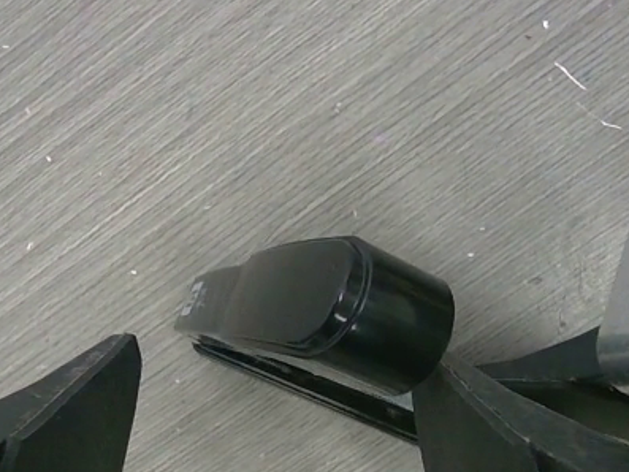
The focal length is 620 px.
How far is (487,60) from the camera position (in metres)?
0.274

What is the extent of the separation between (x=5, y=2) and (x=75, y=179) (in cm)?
10.1

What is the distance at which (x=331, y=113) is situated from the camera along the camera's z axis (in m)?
0.279

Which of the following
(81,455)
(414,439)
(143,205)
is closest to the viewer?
(81,455)

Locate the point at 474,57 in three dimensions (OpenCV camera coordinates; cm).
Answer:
(6.8, -7.6, 27.5)

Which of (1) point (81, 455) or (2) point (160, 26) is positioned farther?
(2) point (160, 26)

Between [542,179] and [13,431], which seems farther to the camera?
[542,179]

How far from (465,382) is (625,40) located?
215 millimetres

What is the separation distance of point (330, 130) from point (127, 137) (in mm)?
94

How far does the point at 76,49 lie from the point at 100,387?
23.0 cm

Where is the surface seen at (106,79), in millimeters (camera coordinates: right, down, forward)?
(-98, -74, 294)

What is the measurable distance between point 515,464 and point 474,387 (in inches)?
0.99

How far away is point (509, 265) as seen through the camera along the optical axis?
25.9cm

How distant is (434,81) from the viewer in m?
0.275

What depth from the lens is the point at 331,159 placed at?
27.5 cm

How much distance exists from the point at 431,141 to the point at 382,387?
16.4cm

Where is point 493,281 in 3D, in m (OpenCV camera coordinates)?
(0.073, 0.019, 0.259)

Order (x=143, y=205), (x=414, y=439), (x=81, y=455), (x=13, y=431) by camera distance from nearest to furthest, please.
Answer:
(x=13, y=431) < (x=81, y=455) < (x=414, y=439) < (x=143, y=205)

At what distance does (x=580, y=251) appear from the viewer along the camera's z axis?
0.843 ft

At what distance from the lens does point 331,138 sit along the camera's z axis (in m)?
0.277

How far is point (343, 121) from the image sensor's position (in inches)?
10.93

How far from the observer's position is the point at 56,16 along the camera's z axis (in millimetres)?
303

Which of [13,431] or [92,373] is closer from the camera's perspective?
[13,431]
